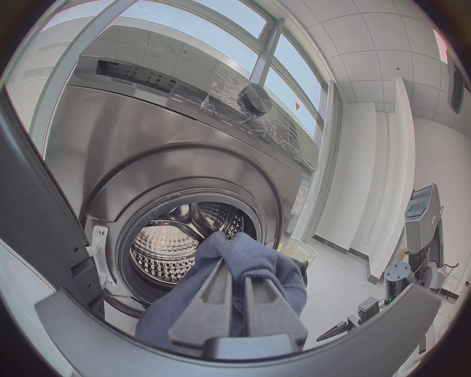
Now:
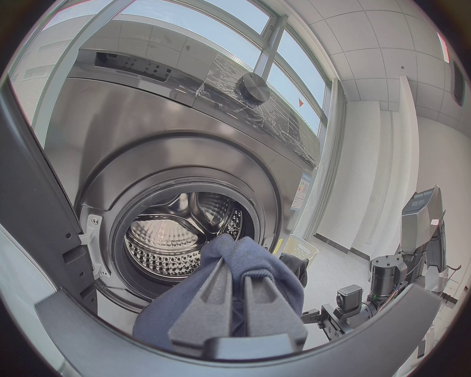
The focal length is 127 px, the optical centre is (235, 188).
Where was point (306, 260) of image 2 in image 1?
[306, 262]
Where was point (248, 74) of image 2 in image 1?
[250, 85]
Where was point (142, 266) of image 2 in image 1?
[145, 272]
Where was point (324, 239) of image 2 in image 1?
[323, 240]
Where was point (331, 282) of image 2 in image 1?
[330, 283]
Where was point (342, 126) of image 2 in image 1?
[338, 128]
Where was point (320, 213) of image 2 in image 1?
[317, 214]
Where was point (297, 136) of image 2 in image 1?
[296, 144]
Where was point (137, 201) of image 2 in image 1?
[144, 213]
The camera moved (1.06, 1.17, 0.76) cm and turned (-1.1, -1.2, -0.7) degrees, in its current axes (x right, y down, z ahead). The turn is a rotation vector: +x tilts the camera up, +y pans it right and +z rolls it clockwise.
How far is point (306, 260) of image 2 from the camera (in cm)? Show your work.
Match in image 1: (306, 262)
Lens distortion: too large to triangulate
Depth: about 59.9 cm
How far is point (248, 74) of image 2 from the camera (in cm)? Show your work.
Match in image 1: (250, 85)
Lens distortion: too large to triangulate
Depth: about 16.6 cm
